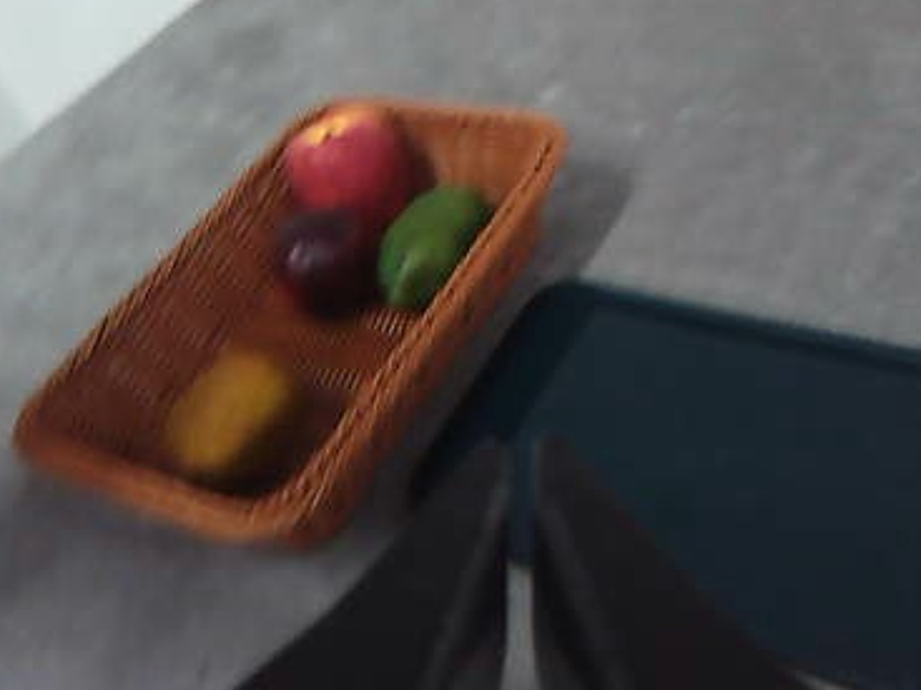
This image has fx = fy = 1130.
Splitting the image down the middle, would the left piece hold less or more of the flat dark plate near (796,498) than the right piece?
less
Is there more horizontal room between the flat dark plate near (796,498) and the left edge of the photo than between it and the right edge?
yes
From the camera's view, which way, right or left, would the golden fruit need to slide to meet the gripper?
right
